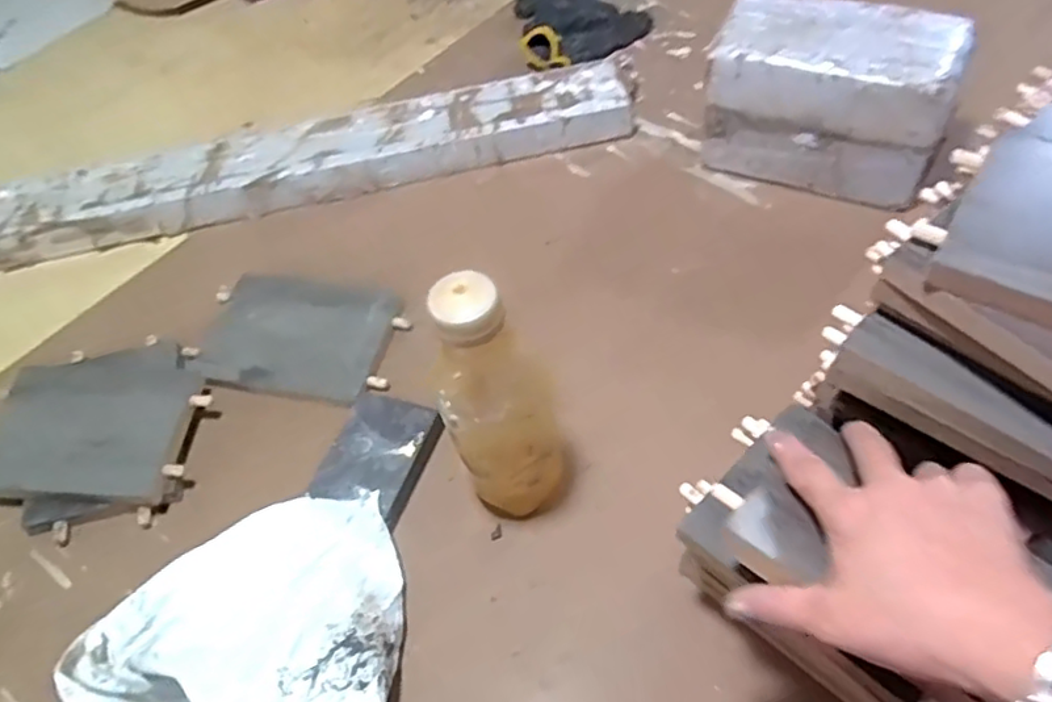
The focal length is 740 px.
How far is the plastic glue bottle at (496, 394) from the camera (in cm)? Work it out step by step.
Edges: (441, 277), (545, 508)
Actual size: about 16.5 cm
Size in the image = sqrt((545 - 441)^2 + (508 - 277)^2) = 253 px
Distance = focal length * actual size / size in the image = 740 * 16.5 / 253 = 48.3 cm
